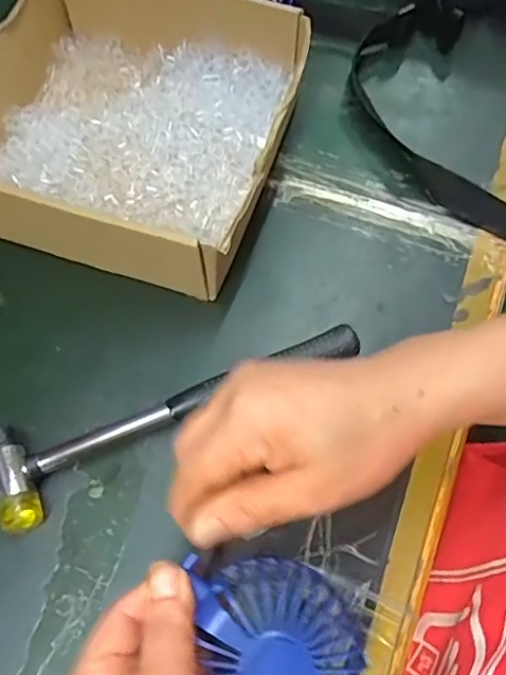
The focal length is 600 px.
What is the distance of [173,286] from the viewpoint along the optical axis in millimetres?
405

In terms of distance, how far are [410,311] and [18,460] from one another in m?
0.267

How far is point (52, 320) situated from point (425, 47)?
0.365 meters

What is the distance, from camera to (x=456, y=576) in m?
0.325

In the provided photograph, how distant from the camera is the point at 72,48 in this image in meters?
0.477

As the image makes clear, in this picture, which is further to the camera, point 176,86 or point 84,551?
point 176,86

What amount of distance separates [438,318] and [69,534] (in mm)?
273

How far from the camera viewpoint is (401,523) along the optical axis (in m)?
0.343

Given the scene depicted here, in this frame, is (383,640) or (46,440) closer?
(383,640)

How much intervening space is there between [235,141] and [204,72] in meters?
0.063

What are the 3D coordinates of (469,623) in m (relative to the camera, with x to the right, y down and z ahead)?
(0.106, 0.140, 0.284)

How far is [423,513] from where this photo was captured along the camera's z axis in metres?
0.347

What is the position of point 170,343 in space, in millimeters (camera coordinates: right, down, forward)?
(-55, 4, 398)

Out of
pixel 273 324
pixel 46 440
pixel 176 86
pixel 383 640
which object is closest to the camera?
pixel 383 640

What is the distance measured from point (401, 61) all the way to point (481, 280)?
0.206 meters

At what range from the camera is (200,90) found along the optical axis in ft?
1.465

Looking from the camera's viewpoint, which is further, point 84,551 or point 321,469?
point 84,551

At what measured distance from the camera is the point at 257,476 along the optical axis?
262 mm

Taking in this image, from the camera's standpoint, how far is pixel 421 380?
270 mm

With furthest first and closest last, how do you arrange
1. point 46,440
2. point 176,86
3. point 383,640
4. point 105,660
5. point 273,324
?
point 176,86, point 273,324, point 46,440, point 383,640, point 105,660

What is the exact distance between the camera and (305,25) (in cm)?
42.4

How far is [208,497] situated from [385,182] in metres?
0.283

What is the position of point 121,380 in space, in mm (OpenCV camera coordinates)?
(-85, 28, 385)
